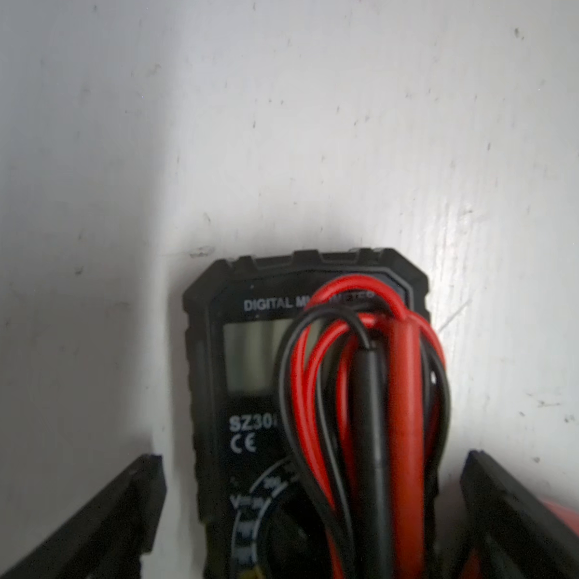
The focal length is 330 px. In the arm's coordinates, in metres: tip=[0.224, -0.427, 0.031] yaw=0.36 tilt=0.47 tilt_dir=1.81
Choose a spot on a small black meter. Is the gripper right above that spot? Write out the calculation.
Small black meter: pixel (267, 537)
Where the gripper would land: (314, 466)
Offset right in the image ~ -0.013 m
Offset up in the image ~ -0.012 m
Image right, in the arm's axes = (cos(yaw), sin(yaw)) = (cos(0.36), sin(0.36)) = (0.936, 0.352)
Image up, in the arm's axes = (-sin(yaw), cos(yaw)) = (-0.352, 0.936)
Move = offset right * image right + offset up * image up = -0.013 * (0.936, 0.352) + (-0.012) * (-0.352, 0.936) = (-0.008, -0.016) m
Goal = tip + move = (0.224, -0.427) + (-0.008, -0.016) = (0.216, -0.443) m
Distance to move = sqrt((-0.008)**2 + (-0.016)**2) = 0.018 m
Lined up (within 0.02 m)? 0.018 < 0.02, so yes
